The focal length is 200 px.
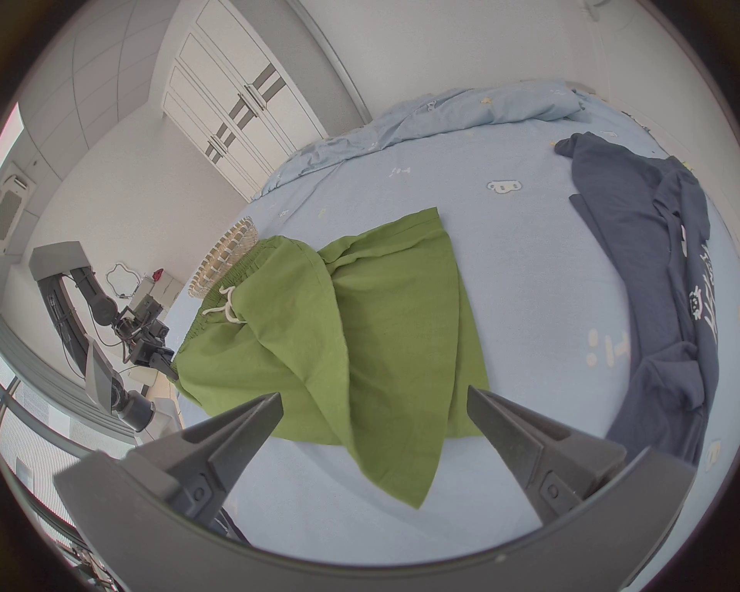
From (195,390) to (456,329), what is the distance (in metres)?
0.345

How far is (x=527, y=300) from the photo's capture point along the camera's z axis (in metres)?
0.152

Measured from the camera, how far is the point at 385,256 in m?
0.251

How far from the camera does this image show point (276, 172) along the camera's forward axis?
95.8cm

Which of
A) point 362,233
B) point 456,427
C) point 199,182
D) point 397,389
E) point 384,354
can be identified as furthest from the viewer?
point 199,182

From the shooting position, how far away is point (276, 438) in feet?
0.605

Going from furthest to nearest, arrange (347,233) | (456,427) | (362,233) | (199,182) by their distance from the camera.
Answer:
1. (199,182)
2. (347,233)
3. (362,233)
4. (456,427)

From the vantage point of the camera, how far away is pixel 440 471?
0.372 feet

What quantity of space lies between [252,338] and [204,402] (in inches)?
4.80

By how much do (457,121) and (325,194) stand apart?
0.424m

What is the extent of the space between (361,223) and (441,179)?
0.534 feet

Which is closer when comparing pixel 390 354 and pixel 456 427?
pixel 456 427

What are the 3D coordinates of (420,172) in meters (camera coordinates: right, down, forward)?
(0.103, -0.248, 0.354)

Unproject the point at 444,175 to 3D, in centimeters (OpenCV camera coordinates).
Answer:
(13.6, -21.8, 31.5)

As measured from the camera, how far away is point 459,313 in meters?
0.169

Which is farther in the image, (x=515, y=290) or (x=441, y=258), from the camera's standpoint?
(x=441, y=258)

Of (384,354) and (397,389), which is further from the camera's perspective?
(384,354)

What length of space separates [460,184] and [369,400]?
333mm

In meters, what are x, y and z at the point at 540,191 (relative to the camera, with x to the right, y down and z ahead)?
(0.237, -0.145, 0.203)

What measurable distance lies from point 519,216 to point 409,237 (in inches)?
5.69

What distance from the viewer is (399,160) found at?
0.434m

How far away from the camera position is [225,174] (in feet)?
5.568

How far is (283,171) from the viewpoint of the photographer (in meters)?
0.879
